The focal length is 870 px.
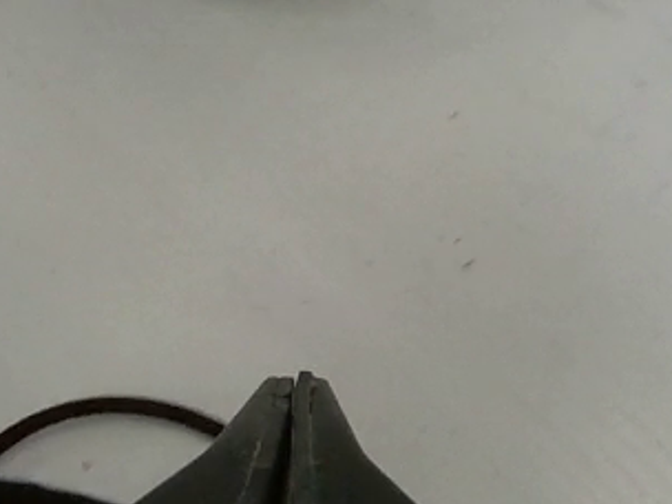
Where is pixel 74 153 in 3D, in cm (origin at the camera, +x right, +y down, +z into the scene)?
(-7.3, -2.7, 24.3)

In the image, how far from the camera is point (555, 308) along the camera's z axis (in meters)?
0.196

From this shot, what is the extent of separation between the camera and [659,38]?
0.719 ft

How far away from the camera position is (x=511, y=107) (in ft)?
0.722

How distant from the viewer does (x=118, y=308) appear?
220 millimetres

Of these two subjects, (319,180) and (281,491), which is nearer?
(281,491)

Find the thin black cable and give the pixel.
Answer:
[98,410]

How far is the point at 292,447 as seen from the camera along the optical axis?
0.356 feet

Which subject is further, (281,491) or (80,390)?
(80,390)

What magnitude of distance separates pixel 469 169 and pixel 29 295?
118mm

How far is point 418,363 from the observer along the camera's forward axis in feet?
0.648

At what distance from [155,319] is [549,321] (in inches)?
3.76

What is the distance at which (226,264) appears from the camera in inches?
8.59

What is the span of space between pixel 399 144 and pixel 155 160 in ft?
0.217

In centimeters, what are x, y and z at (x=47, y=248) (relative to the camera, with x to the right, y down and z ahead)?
(-7.7, -0.1, 23.2)

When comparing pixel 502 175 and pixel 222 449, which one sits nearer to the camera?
pixel 222 449

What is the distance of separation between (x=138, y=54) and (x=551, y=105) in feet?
0.386

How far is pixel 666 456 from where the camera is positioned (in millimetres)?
178
